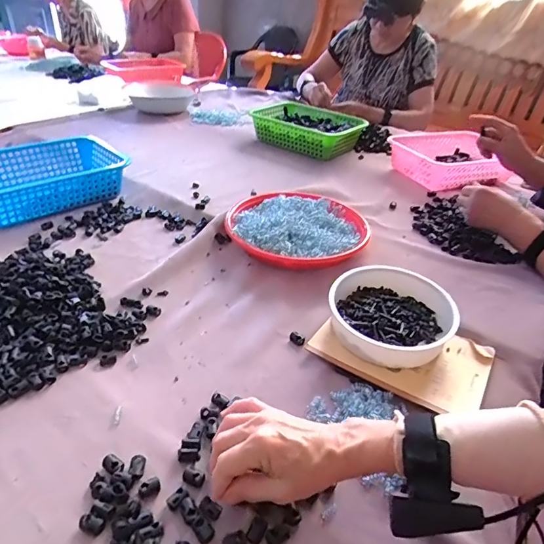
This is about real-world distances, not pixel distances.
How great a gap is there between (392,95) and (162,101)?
32.22 inches

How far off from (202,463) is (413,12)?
52.38 inches

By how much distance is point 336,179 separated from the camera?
101.4 cm

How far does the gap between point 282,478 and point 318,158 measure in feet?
2.96

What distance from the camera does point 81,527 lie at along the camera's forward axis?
35.2 centimetres

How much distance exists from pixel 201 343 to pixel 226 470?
22.4 centimetres

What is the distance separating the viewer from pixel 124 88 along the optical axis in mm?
1380

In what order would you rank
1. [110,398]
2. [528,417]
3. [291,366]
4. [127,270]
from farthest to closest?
[127,270] > [291,366] > [110,398] > [528,417]

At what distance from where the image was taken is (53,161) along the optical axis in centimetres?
92.7

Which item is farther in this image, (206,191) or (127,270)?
(206,191)

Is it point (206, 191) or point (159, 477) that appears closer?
point (159, 477)

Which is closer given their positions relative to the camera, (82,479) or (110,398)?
(82,479)

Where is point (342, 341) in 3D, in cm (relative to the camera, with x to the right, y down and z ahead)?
(9.2, 9.1, 53.9)

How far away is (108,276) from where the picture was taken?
2.115 feet

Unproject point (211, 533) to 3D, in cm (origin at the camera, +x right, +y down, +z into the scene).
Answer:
(-5.2, 22.2, 35.2)

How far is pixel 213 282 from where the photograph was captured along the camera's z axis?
2.150 feet

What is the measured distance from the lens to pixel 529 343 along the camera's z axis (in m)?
0.56

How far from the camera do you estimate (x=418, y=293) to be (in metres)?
0.60

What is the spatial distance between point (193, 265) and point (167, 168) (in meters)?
0.40

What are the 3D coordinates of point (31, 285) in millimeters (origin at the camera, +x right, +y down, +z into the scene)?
(-335, 19, 576)

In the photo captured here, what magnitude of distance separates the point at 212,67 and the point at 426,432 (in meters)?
2.10

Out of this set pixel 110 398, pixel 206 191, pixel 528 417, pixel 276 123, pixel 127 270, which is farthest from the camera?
pixel 276 123

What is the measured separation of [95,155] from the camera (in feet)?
3.09
